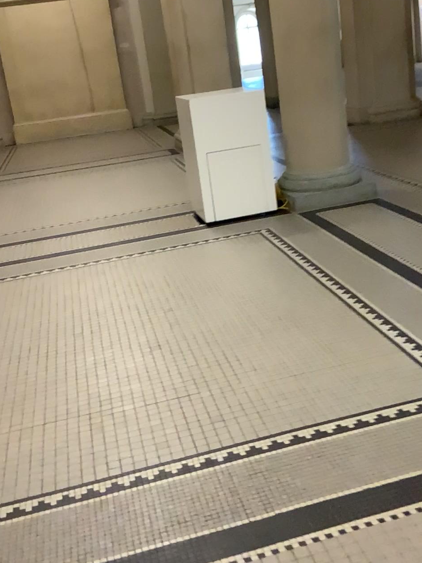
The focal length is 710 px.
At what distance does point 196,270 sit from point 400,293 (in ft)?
4.61

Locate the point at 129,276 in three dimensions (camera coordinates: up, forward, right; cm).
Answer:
(3, 465, -52)

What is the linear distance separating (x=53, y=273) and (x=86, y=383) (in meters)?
1.95

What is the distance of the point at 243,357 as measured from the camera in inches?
127

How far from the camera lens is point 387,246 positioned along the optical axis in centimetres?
444

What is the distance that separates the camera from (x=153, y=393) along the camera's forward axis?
9.89ft

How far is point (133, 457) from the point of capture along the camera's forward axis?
2.57 meters

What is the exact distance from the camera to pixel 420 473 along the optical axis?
2219 mm

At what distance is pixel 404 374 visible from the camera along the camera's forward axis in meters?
2.85

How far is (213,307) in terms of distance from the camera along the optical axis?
3902 mm

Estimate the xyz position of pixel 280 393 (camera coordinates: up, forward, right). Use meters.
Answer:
(-0.44, 2.85, 0.28)

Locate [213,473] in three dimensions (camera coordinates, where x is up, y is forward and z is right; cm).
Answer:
(-63, 240, 1)

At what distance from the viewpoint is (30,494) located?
2449 millimetres

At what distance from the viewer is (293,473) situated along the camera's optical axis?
2334 mm
